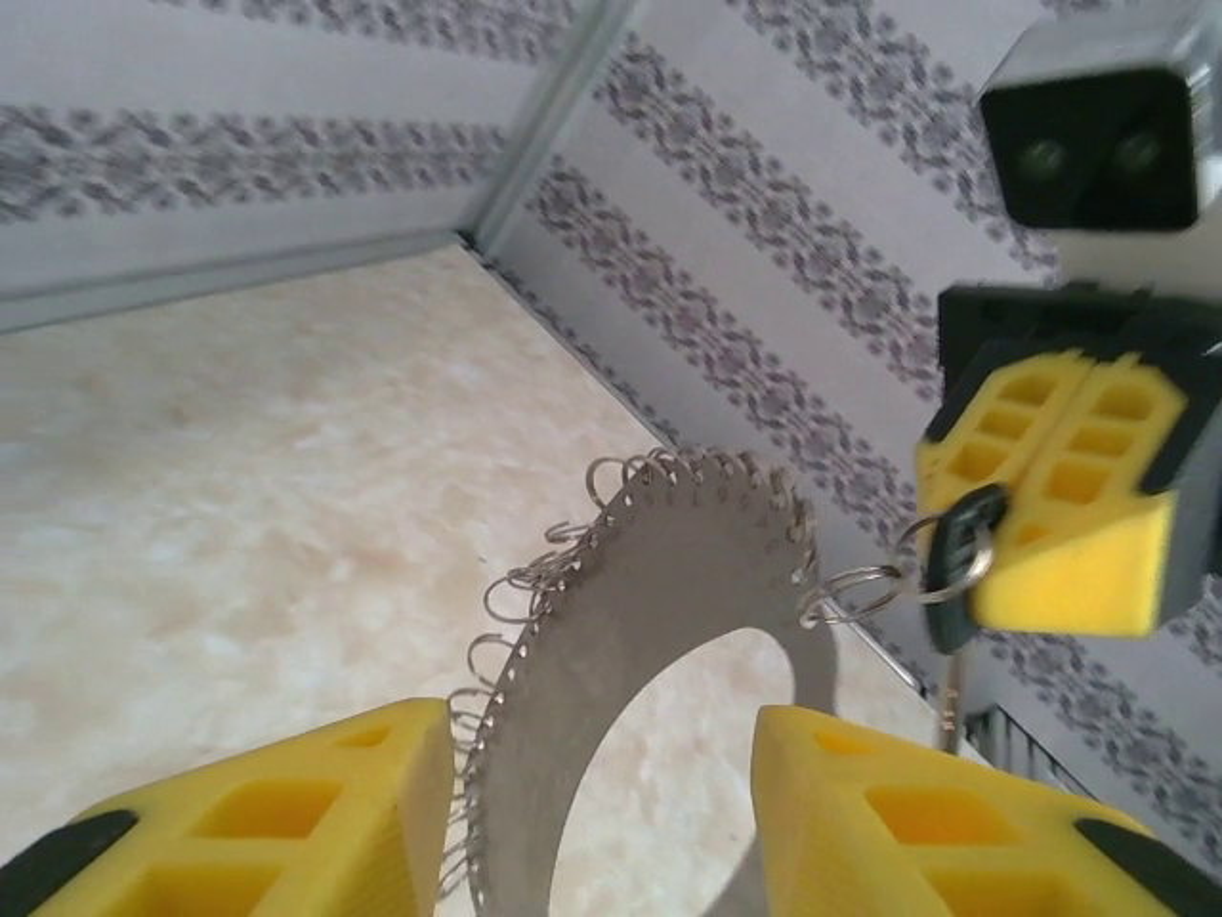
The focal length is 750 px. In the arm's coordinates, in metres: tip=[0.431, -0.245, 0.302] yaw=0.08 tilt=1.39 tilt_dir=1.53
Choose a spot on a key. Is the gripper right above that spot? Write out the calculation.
Key: at (959, 541)
Where the gripper would land: below the picture
Offset right in the picture: about 0.067 m
Offset up in the picture: about 0.053 m
Picture right, in the arm's axes = (cos(yaw), sin(yaw)) = (cos(0.08), sin(0.08)) = (0.997, 0.080)
Picture up, in the arm's axes = (-sin(yaw), cos(yaw)) = (-0.080, 0.997)
Move = offset right * picture right + offset up * picture up = 0.067 * (0.997, 0.080) + 0.053 * (-0.080, 0.997) = (0.063, 0.058) m
Goal = tip + move = (0.431, -0.245) + (0.063, 0.058) = (0.494, -0.187) m
Length of the move = sqrt(0.063^2 + 0.058^2) = 0.086 m
Lined up (within 0.02 m)? 0.086 >= 0.02, so no
